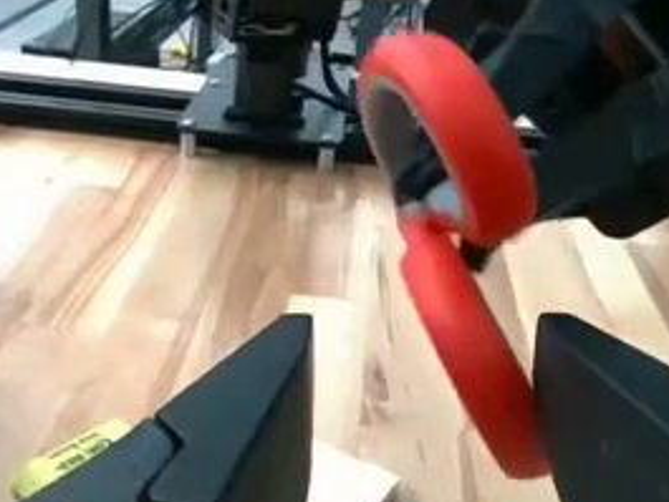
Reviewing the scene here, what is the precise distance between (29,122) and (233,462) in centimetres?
64.2

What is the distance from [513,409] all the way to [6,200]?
49.5cm

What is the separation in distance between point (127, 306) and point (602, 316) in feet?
0.883

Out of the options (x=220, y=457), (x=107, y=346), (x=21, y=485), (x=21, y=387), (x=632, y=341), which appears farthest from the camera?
(x=632, y=341)

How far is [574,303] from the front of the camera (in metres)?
0.487

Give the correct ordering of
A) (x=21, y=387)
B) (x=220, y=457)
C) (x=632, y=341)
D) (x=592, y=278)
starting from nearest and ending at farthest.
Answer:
(x=220, y=457)
(x=21, y=387)
(x=632, y=341)
(x=592, y=278)

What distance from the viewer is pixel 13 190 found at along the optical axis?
551 mm

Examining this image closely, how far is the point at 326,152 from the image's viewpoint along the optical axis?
62.6 centimetres

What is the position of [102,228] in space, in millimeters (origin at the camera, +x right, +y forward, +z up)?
(-146, 519, 15)

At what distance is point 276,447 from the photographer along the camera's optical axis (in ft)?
0.260

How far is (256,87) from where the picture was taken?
0.632 m

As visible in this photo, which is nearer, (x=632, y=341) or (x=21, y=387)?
(x=21, y=387)

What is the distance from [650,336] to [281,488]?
42.2 centimetres

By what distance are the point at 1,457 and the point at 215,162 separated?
0.325 metres

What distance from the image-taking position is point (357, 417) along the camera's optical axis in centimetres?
38.1

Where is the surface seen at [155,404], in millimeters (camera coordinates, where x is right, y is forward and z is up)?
(-81, 377, -69)

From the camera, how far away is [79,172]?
0.585m

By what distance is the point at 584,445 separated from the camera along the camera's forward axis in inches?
3.50

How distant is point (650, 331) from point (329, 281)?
0.615 feet

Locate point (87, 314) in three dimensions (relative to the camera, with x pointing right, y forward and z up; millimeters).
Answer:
(-129, 434, -33)

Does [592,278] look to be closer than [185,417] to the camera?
No

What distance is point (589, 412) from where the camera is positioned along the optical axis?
0.088 m
